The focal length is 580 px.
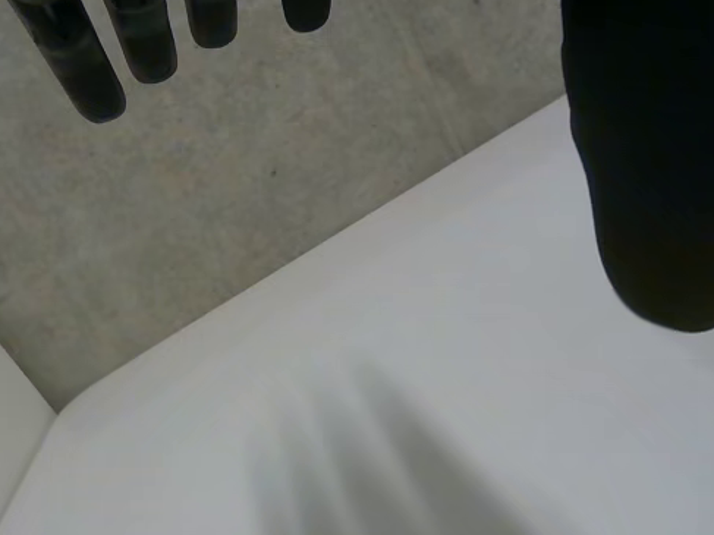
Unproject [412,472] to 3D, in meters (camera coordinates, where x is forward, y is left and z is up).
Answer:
(0.262, -0.025, -0.092)

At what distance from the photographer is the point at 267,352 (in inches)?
18.40

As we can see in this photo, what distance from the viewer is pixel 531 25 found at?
2.282 feet

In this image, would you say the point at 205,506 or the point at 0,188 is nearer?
the point at 205,506

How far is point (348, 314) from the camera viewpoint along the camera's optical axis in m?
0.45

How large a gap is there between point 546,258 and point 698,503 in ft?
0.66

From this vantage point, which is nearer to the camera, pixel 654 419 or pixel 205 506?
pixel 654 419

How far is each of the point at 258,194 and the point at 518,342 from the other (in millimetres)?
421

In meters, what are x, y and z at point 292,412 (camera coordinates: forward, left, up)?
(0.361, 0.041, -0.090)

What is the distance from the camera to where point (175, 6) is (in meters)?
0.59

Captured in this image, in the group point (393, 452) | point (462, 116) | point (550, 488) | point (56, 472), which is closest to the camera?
point (550, 488)

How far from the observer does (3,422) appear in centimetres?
54.0

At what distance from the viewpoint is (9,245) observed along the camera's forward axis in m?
0.60

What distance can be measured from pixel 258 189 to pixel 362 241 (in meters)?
0.14

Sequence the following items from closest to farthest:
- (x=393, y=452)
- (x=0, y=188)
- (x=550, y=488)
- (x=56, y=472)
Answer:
(x=550, y=488) < (x=393, y=452) < (x=56, y=472) < (x=0, y=188)

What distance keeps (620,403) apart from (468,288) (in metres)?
0.16

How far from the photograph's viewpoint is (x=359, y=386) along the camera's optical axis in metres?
0.35

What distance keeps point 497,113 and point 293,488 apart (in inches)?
21.76

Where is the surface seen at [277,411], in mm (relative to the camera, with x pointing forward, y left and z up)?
(372, 51, -93)

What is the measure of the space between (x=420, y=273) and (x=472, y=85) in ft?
1.12

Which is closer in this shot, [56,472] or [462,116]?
[56,472]

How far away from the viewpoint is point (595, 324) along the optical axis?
28.7 cm

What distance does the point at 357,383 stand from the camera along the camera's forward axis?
1.160ft
